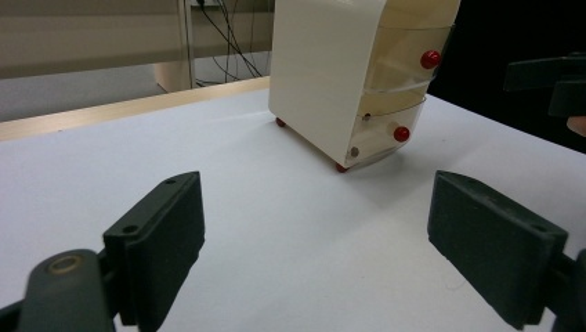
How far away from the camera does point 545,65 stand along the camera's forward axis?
10.16 inches

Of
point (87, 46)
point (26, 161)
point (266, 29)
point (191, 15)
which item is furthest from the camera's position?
point (266, 29)

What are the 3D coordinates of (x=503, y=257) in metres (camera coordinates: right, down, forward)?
(0.050, 0.022, 0.071)

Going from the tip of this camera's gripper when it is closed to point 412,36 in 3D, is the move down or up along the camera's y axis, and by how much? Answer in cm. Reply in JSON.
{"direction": "up", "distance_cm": 12.3}

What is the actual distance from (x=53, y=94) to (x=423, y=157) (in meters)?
2.349

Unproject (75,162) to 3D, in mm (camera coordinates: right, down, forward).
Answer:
(-235, -4, 321)

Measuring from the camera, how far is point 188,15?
1607 mm

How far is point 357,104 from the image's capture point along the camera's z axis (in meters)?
0.291

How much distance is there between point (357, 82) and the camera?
28.1 centimetres

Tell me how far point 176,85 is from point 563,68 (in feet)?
6.583

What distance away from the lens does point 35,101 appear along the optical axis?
1.831m

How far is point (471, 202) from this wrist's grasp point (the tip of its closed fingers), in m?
0.051

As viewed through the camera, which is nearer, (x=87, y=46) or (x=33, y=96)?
(x=87, y=46)

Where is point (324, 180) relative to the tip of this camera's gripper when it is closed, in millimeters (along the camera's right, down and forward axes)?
(26, 9, 229)

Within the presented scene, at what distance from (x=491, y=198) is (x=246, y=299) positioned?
0.186m

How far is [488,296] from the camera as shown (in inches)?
3.01

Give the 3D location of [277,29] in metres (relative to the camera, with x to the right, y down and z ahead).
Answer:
(-0.019, -0.160, 0.351)

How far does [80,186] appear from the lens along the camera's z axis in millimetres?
292

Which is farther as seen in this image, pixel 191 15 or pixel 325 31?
pixel 191 15

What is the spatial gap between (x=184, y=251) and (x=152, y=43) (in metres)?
1.800

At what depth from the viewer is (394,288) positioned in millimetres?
238

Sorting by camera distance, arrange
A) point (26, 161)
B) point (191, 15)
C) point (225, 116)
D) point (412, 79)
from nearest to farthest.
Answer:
point (412, 79), point (26, 161), point (225, 116), point (191, 15)

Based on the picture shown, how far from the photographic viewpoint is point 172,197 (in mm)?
79

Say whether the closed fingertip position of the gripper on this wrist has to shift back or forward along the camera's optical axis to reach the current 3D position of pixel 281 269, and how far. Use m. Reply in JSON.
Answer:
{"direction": "forward", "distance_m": 0.128}

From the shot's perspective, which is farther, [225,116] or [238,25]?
[238,25]

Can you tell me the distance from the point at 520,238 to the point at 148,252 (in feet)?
0.268

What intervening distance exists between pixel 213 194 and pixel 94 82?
2.364 m
